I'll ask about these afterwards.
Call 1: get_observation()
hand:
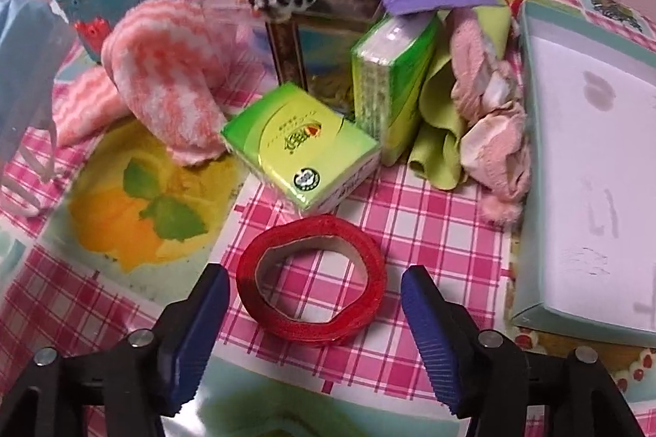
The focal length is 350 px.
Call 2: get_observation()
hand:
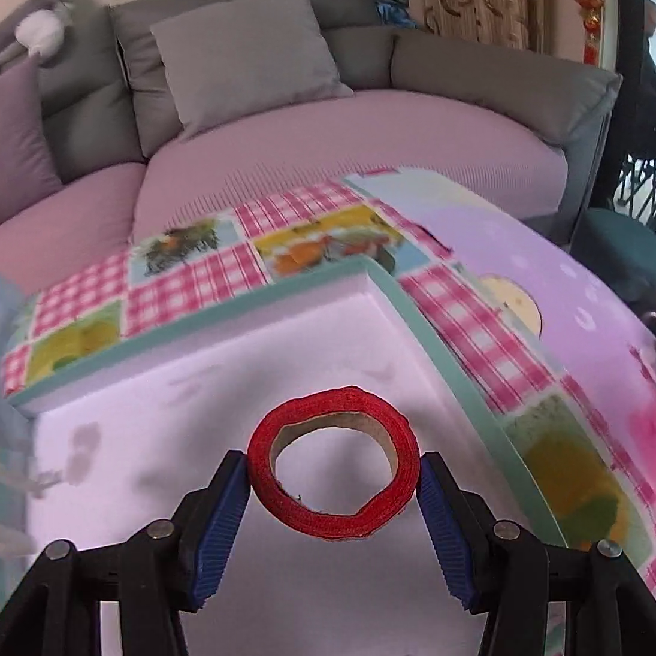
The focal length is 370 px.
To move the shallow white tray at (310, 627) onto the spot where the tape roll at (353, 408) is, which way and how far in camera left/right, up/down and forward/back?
right by 0.6 in; up by 3.9 in; back by 0.3 in

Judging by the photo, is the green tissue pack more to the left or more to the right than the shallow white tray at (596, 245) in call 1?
left

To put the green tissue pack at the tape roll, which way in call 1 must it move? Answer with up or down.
down

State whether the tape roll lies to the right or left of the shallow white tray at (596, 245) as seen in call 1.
left

